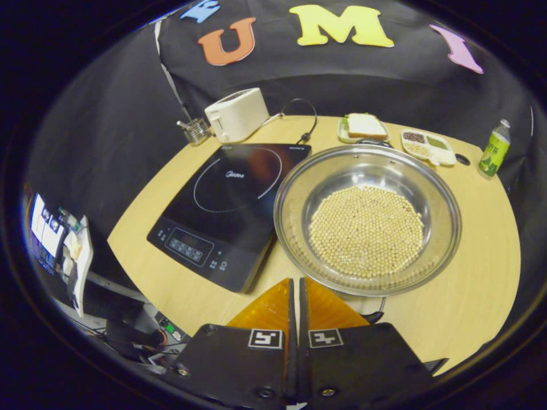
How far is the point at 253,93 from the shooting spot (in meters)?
0.54

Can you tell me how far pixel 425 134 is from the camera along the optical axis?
389 mm

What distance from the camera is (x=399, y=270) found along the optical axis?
0.669ft

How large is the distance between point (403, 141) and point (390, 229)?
1.084 ft

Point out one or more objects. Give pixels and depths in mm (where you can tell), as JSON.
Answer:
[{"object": "cooktop", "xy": [229, 208], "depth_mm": 318}, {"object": "worktop", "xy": [474, 296]}, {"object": "toaster", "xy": [237, 114], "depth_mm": 501}, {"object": "pot", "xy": [368, 219], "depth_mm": 277}]

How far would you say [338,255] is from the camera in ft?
0.83

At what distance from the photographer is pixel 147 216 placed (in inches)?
17.43

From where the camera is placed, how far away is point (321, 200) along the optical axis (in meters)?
0.32

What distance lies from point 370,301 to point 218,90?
104.1 cm

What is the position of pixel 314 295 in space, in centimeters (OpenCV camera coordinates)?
(2.6, 6.9, 10.6)

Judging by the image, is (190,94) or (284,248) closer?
(284,248)

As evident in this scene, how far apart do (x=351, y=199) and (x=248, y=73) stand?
75.6cm

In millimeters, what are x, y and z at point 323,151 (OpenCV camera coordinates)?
(89, -111, 313)

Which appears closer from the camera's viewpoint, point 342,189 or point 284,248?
point 284,248

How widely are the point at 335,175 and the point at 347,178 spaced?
25mm

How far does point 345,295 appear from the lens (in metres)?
0.22

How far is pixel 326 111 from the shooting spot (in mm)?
659

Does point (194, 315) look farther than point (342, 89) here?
No
